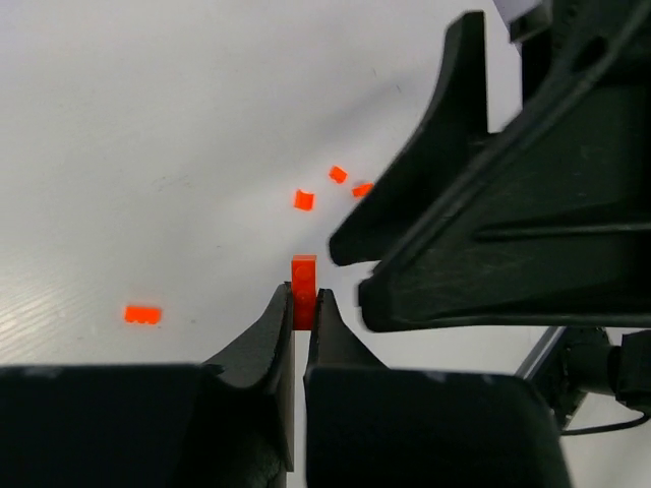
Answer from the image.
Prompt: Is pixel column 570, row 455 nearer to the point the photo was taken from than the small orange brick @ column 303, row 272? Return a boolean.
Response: false

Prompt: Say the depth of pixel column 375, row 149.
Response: 43.3 cm

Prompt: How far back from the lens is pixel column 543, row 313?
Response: 10.0 cm

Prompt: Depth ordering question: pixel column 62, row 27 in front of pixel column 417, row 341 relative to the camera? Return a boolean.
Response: true

